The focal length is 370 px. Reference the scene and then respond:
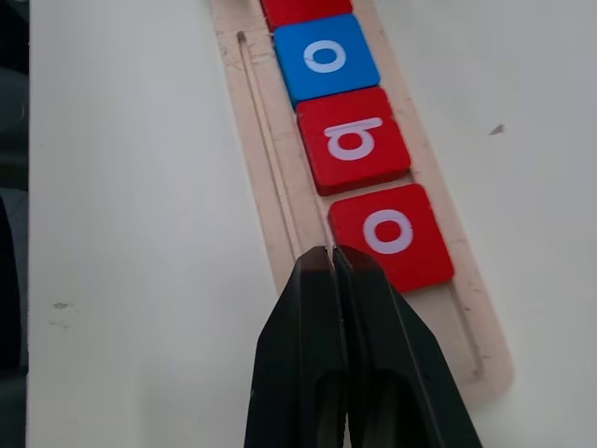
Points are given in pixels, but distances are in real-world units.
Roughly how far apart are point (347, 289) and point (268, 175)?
5.5cm

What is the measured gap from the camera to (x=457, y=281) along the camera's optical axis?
0.369ft

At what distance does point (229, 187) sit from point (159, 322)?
4.9 centimetres

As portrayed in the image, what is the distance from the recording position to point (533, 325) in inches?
4.50

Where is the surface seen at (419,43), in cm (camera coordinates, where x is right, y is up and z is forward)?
(4.8, 7.0, 14.0)

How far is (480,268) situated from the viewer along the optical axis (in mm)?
119

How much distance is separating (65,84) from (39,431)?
118 mm

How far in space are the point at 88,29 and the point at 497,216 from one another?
16.9 centimetres

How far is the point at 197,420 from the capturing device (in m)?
0.107

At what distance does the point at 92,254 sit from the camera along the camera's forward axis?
0.120 metres

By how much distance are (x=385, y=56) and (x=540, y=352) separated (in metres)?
0.110

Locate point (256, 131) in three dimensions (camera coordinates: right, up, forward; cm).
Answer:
(-1.2, 3.1, 12.2)

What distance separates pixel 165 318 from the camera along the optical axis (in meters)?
0.115

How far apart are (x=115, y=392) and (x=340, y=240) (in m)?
0.081

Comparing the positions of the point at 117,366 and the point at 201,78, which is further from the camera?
the point at 201,78

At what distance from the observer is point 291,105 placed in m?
0.124

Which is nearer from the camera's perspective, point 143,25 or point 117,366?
point 117,366

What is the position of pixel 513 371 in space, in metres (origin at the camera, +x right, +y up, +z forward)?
(0.065, -0.044, 0.108)

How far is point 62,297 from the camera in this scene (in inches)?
4.60

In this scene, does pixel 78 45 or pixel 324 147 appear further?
pixel 78 45

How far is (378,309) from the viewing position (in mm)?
69
